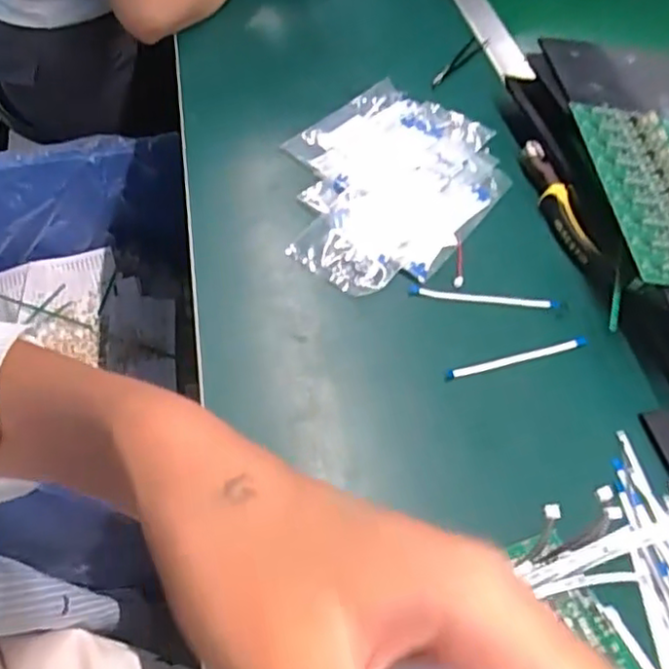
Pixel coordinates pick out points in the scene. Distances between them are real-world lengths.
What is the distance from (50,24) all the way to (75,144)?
6.49 inches

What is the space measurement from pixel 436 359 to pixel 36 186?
1.696ft

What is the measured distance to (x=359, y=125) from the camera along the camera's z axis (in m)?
0.608

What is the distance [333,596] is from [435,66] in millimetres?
738

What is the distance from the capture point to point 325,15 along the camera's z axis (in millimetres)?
768

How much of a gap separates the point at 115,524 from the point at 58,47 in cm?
58.3

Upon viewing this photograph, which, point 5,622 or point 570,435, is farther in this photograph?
point 570,435

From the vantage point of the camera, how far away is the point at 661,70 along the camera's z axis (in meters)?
0.658

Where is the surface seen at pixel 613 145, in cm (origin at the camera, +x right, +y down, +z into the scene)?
(22.8, -15.8, 56.3)

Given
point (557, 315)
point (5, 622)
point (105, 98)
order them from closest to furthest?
point (5, 622)
point (557, 315)
point (105, 98)

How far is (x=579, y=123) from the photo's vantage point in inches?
22.42

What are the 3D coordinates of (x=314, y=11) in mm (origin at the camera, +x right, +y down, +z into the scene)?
(-25, -392, 764)

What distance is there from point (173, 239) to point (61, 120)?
25.8 centimetres

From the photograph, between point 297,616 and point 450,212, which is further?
point 450,212

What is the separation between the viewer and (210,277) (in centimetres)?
50.9

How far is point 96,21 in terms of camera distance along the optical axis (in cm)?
74.6

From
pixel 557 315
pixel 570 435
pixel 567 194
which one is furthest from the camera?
pixel 567 194

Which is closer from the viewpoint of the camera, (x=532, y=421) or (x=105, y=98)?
(x=532, y=421)

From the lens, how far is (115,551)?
0.637 metres

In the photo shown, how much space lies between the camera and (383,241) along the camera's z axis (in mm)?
519

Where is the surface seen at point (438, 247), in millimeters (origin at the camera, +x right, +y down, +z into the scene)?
(82, -71, 537)

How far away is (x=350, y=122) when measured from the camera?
611 millimetres

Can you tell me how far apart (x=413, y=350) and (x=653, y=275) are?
0.176 meters
